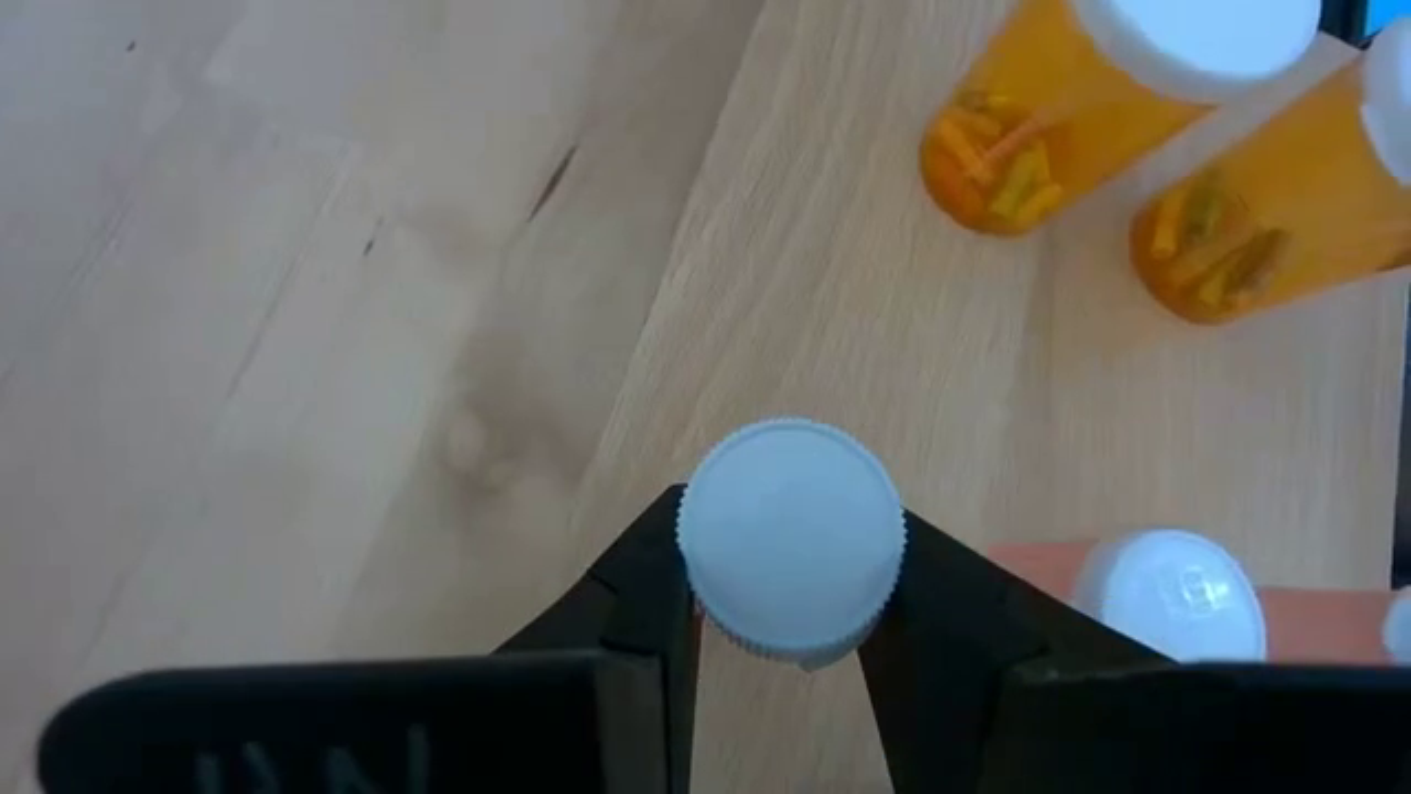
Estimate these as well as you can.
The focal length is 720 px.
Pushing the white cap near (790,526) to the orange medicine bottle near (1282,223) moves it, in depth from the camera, farther
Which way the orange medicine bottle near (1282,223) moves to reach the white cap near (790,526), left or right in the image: left.
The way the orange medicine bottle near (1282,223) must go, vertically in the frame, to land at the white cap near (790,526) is down.
